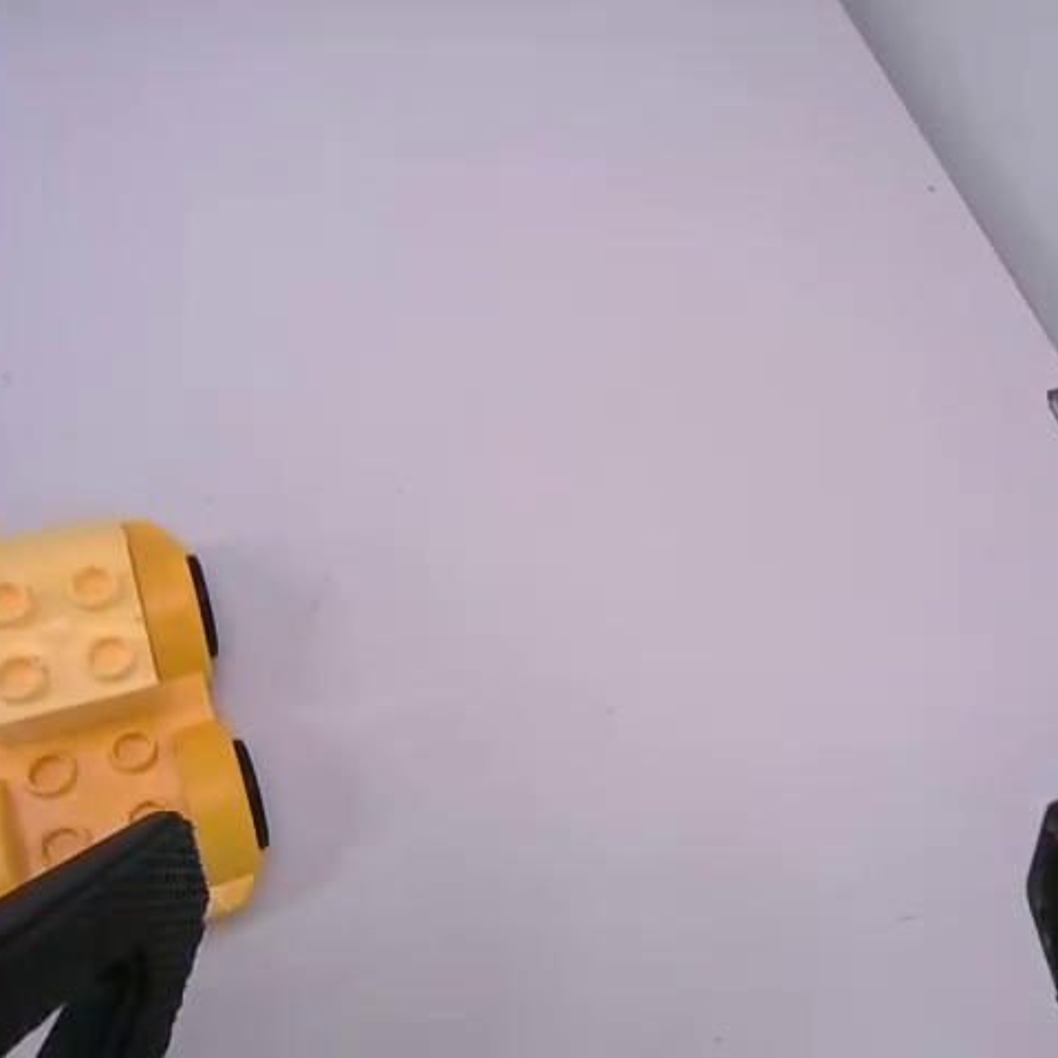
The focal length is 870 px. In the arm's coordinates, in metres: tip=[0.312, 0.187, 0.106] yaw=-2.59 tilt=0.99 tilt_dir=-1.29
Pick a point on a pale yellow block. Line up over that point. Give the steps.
Pale yellow block: pixel (49, 600)
Going straight down, the gripper lands at: (392, 930)
Gap right in the picture: about -0.085 m
Gap up in the picture: about 0.058 m
Picture right, in the arm's axes = (cos(yaw), sin(yaw)) = (cos(-2.59), sin(-2.59)) = (-0.852, -0.524)
Picture up, in the arm's axes = (-sin(yaw), cos(yaw)) = (0.524, -0.852)
Move = gap right * picture right + gap up * picture up = -0.085 * (-0.852, -0.524) + 0.058 * (0.524, -0.852) = (0.103, -0.005) m
New position = tip + move = (0.312, 0.187) + (0.103, -0.005) = (0.415, 0.182) m
Length of the move = sqrt(0.103^2 + (-0.005)^2) = 0.103 m
Lined up to begin with (within 0.02 m)? 0.103 >= 0.02, so no
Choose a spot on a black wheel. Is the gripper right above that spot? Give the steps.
Black wheel: pixel (241, 750)
Going straight down, the gripper lands at: (392, 930)
Gap right in the picture: about -0.042 m
Gap up in the picture: about 0.036 m
Picture right, in the arm's axes = (cos(yaw), sin(yaw)) = (cos(-2.59), sin(-2.59)) = (-0.852, -0.524)
Picture up, in the arm's axes = (-sin(yaw), cos(yaw)) = (0.524, -0.852)
Move = gap right * picture right + gap up * picture up = -0.042 * (-0.852, -0.524) + 0.036 * (0.524, -0.852) = (0.055, -0.009) m
New position = tip + move = (0.312, 0.187) + (0.055, -0.009) = (0.367, 0.178) m
Length of the move = sqrt(0.055^2 + (-0.009)^2) = 0.056 m
Lined up (within 0.02 m)? 0.056 >= 0.02, so no
